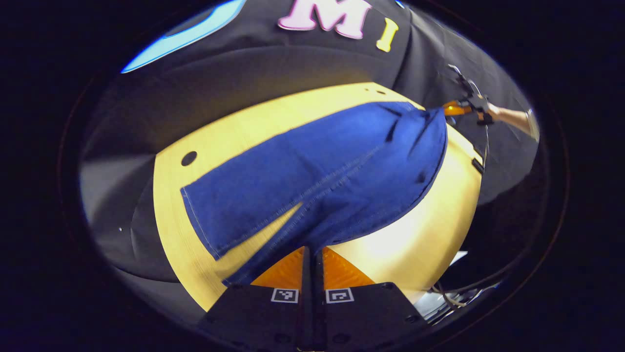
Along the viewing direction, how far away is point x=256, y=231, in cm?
20.9 centimetres
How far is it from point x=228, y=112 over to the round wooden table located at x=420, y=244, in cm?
57.4 centimetres
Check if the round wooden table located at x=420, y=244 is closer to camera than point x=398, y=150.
yes
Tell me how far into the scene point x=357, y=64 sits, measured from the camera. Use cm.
43.0 centimetres
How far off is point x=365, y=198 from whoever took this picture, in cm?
23.5 centimetres
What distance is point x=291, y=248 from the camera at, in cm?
19.4 centimetres
